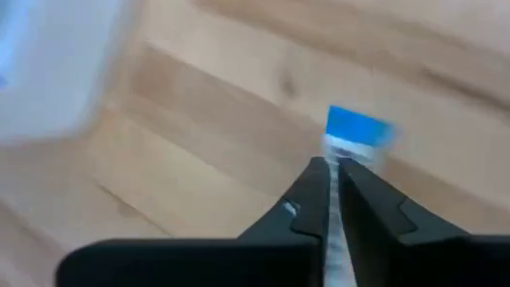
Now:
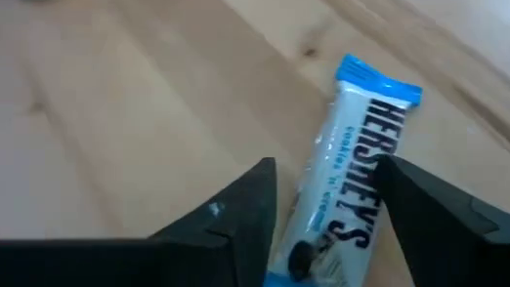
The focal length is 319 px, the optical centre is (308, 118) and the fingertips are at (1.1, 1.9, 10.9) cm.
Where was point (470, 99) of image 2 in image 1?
[434, 76]
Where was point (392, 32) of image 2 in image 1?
[346, 41]
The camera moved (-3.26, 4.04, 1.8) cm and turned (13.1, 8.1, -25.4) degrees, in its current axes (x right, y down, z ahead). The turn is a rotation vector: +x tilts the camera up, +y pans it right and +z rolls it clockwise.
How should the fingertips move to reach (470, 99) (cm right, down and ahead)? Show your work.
Same point in image 1: (434, 76)
Lens distortion: small
Without the rotation = (434, 76) rotated by (-13.1, -8.1, 25.4) degrees = (377, 194)
Disparity in y = 194 - 99 = 95 px
Pixels from centre = 194 - 118 = 76 px
Depth = (focal length * move down - pixels from centre * move ahead) / disparity = (319 * 4.04 - 76 * 1.8) / 95 = (1288.76 - 136.8) / 95 = 1151.96 / 95 = 12.1 cm
Right of the camera = (x - centre x) * depth / focal length = (470 - 308) * 12.1 / 319 = 6.1 cm
Down from the camera = (y - centre y) * depth / focal length = (99 - 118) * 12.1 / 319 = -0.7 cm
Offset = (right, down, depth) - fingertips = (6.1, -0.7, 12.1) - (1.1, 1.9, 10.9) = (5.0, -2.6, 1.2) cm
Between the fingers? no
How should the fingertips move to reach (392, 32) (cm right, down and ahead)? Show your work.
Same point in image 1: (346, 41)
Lens distortion: small
Without the rotation = (346, 41) rotated by (-13.1, -8.1, 25.4) degrees = (314, 127)
Disparity in y = 127 - 32 = 95 px
Pixels from centre = 127 - 118 = 9 px
Depth = (focal length * move down - pixels from centre * move ahead) / disparity = (319 * 4.04 - 9 * 1.8) / 95 = (1288.76 - 16.2) / 95 = 1272.56 / 95 = 13.4 cm
Right of the camera = (x - centre x) * depth / focal length = (392 - 308) * 13.4 / 319 = 3.5 cm
Down from the camera = (y - centre y) * depth / focal length = (32 - 118) * 13.4 / 319 = -3.6 cm
Offset = (right, down, depth) - fingertips = (3.5, -3.6, 13.4) - (1.1, 1.9, 10.9) = (2.4, -5.5, 2.5) cm
Between the fingers? no
